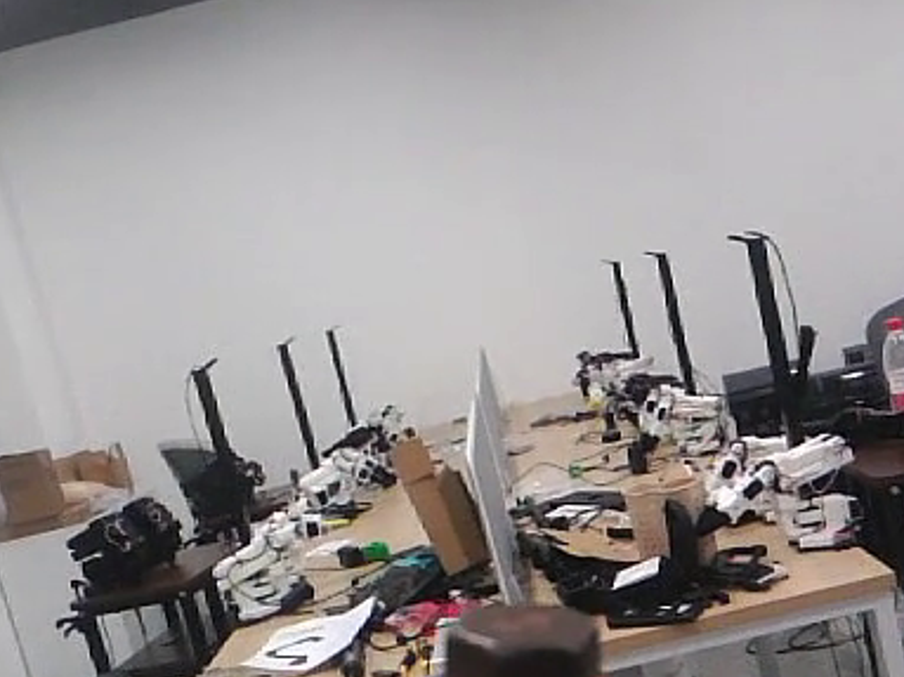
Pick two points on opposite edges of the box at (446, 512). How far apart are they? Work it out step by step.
True size ≈ 19.5 cm
Edge pixels: (430, 476), (471, 564)
Size in the image = √((471 − 430)² + (564 − 476)²) = 97 px
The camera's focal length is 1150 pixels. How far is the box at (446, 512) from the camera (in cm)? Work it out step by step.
Depth = focal length × true size / size in the image = 1150 × 19.5 / 97 = 231.2 cm
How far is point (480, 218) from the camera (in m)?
4.67
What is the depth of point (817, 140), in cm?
452.8
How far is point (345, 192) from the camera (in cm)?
466.9
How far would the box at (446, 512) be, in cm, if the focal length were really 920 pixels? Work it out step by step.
Depth = focal length × true size / size in the image = 920 × 19.5 / 97 = 184.9 cm
